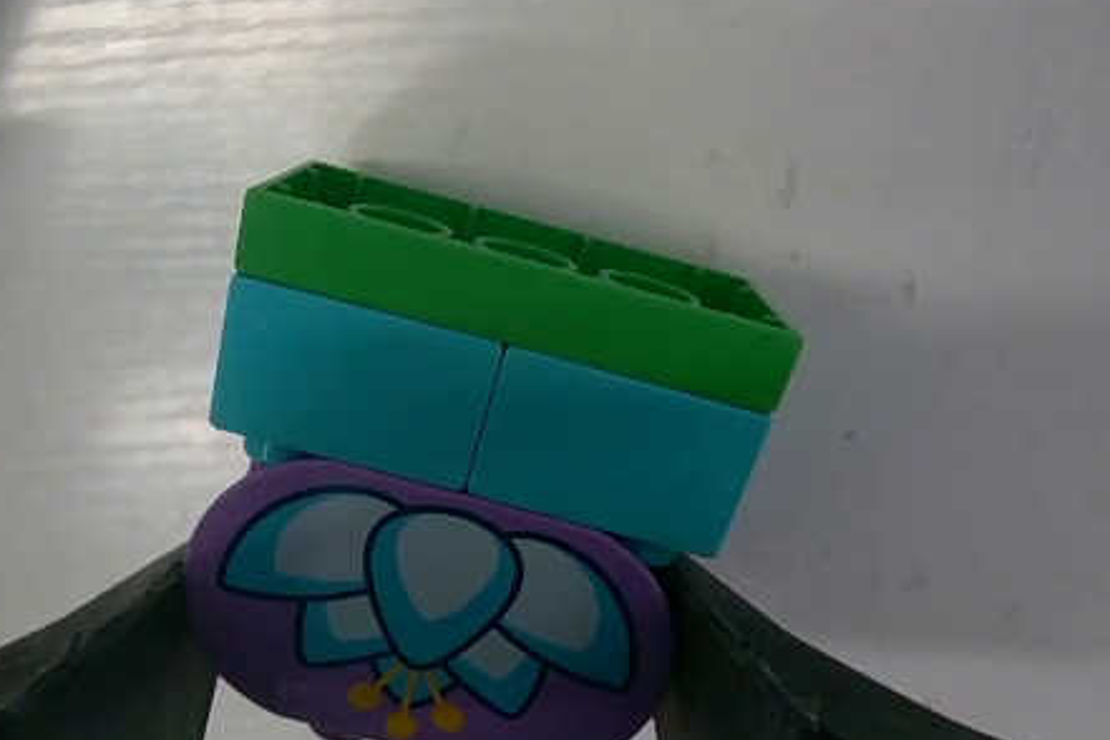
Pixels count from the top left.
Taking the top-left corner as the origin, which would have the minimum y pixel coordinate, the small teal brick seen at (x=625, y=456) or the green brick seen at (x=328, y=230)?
the green brick
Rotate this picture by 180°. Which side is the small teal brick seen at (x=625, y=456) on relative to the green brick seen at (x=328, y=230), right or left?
left
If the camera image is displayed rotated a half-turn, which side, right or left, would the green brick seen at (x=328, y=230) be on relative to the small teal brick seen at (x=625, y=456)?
right
